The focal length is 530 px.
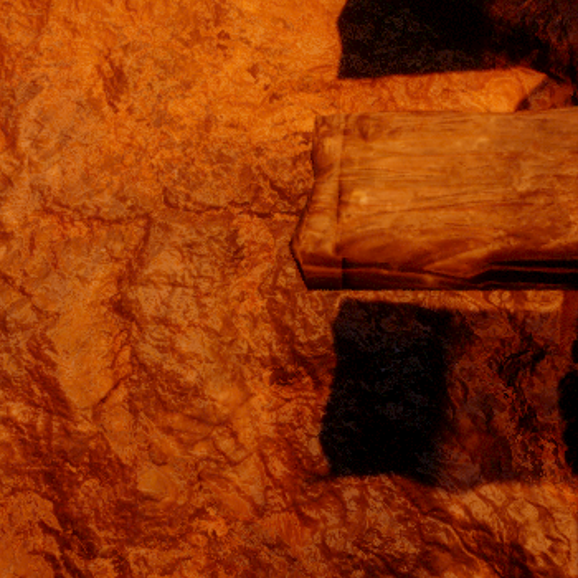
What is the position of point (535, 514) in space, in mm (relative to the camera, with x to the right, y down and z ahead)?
(441, 404, 911)

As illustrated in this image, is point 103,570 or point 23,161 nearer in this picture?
point 103,570

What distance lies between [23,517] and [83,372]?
32 centimetres

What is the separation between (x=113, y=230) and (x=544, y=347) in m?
0.92

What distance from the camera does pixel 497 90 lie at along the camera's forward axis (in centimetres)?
114

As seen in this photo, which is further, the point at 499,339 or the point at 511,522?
the point at 499,339

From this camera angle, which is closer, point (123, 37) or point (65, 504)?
point (65, 504)

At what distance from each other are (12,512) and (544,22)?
1516 millimetres

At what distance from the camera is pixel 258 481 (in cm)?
104

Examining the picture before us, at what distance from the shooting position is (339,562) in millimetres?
982

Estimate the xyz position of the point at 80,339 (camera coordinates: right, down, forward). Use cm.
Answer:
(-44, 11, 113)

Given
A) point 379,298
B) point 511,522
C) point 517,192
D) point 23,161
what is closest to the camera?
point 517,192

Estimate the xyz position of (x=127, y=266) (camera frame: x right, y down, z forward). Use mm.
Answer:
(-344, -45, 1148)

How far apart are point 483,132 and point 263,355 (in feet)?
1.96

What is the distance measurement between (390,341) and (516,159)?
1.58 ft

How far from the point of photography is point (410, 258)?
2.21 feet

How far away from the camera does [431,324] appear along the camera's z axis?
1.06m

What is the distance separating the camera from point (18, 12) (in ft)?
4.64

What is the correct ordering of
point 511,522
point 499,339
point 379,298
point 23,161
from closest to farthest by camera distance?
point 511,522, point 499,339, point 379,298, point 23,161

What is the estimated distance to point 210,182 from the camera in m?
1.17

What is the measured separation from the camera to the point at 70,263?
119cm

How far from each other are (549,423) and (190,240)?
795mm

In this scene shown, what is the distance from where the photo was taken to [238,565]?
1.01 m
